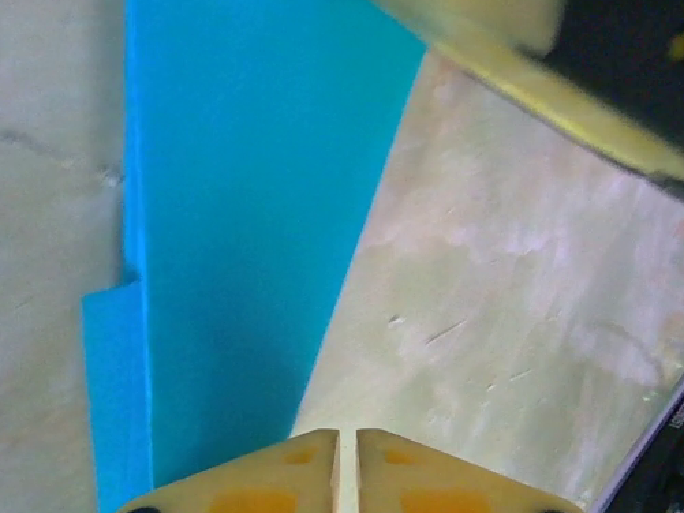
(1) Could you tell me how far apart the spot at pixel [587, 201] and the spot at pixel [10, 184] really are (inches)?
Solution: 6.2 in
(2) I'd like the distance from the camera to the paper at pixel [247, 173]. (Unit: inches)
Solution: 3.1 in
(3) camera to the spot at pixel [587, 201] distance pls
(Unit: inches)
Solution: 6.6 in
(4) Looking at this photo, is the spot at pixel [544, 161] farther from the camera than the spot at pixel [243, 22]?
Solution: yes
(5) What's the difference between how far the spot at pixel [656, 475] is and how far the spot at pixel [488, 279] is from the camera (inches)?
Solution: 6.5 in
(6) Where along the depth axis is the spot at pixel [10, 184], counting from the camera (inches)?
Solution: 2.4 in
